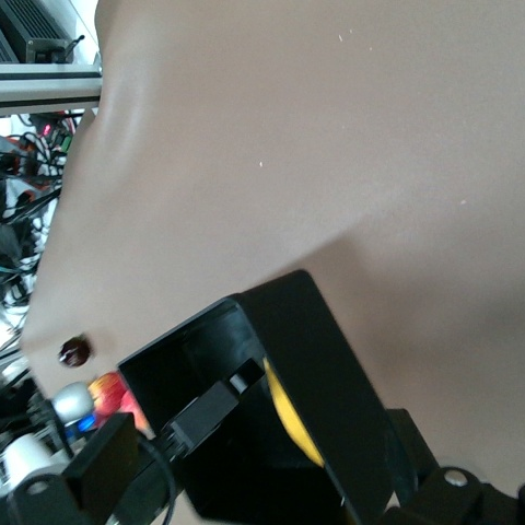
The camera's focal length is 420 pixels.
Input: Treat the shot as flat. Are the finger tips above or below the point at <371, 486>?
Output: Above
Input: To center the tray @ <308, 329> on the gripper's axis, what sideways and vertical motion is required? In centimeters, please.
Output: 3.1 centimeters to the right; 2.7 centimeters down
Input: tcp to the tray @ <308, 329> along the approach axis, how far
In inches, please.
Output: About 8.9 inches
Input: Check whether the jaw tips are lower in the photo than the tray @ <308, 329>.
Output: Yes
